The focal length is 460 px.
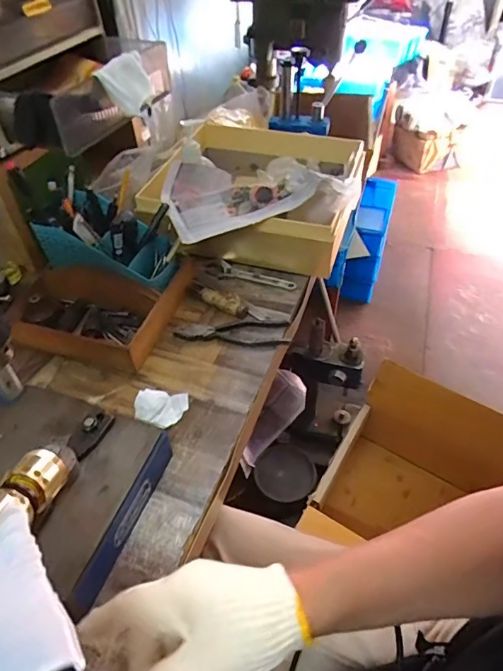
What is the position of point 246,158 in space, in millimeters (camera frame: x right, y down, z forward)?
(-10, -344, 890)

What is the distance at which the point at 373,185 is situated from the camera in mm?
1700

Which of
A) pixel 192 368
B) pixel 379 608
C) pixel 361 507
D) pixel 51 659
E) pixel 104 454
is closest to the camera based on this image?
pixel 51 659

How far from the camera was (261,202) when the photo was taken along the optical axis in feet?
2.18

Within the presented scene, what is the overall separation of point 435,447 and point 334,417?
1.176 ft

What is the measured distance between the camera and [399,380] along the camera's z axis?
2.788 ft

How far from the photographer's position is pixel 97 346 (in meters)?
0.58

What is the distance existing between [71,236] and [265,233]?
0.27 metres

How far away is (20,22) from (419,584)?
786 mm

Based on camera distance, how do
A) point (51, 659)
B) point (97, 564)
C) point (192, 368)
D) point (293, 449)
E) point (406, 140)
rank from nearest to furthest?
point (51, 659) < point (97, 564) < point (192, 368) < point (293, 449) < point (406, 140)

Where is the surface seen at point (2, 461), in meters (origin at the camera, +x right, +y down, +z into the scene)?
(-0.245, 0.123, 0.453)

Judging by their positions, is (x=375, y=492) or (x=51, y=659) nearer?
(x=51, y=659)

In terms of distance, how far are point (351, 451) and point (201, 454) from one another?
0.62 metres

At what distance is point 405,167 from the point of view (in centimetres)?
235.4

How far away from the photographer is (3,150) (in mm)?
598

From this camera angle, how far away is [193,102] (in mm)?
1633

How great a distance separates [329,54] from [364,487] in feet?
4.34

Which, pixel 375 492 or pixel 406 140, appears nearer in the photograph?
pixel 375 492

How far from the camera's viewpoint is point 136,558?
44.1 cm

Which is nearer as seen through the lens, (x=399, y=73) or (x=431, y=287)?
(x=431, y=287)

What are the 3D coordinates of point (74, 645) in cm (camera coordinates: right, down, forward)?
(-9.9, 17.4, 26.2)

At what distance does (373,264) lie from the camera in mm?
1627

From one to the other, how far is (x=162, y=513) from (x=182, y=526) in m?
0.02
